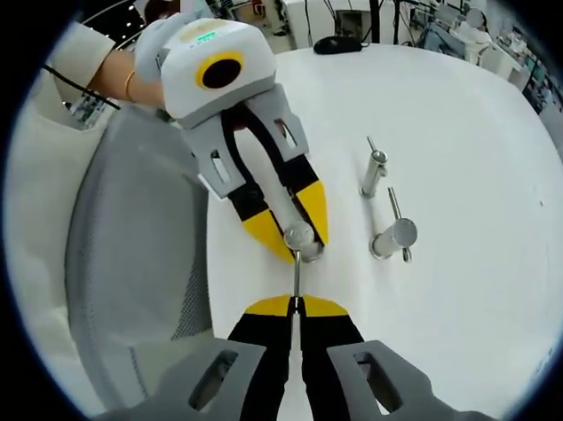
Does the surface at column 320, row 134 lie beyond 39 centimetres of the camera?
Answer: No
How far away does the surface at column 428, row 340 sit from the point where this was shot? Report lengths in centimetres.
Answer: About 10.8 centimetres
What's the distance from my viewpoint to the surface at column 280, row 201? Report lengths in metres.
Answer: About 0.201 metres
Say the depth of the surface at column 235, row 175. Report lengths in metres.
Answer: About 0.123 metres
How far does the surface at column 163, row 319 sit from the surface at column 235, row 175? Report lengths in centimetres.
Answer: About 23.6 centimetres
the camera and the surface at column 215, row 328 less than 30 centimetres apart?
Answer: Yes
